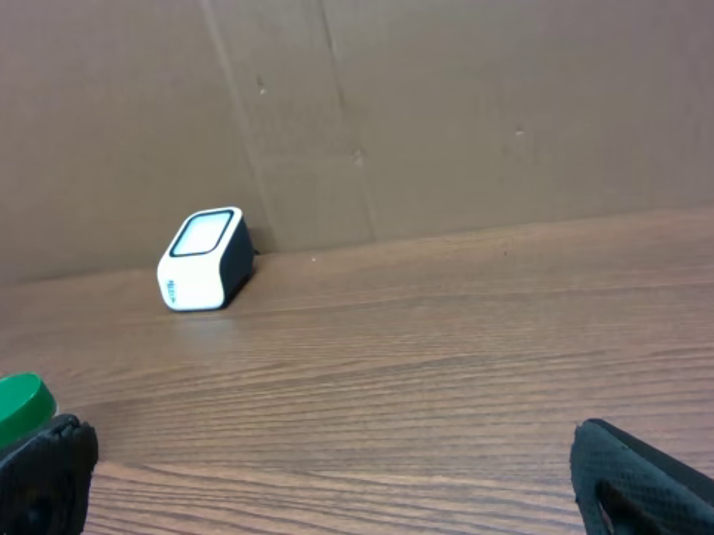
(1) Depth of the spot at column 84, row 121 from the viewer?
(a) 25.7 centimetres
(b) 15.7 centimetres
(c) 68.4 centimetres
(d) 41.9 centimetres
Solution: c
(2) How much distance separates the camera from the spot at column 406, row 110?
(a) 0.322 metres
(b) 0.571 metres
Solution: b
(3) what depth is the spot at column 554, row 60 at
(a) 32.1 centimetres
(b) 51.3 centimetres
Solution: b
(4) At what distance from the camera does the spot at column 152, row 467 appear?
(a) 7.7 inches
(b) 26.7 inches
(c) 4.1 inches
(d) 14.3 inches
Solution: d
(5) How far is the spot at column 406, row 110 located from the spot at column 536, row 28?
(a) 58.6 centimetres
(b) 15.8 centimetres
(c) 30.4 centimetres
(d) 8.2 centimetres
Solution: b
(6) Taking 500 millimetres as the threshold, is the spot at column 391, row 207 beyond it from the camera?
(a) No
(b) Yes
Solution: b
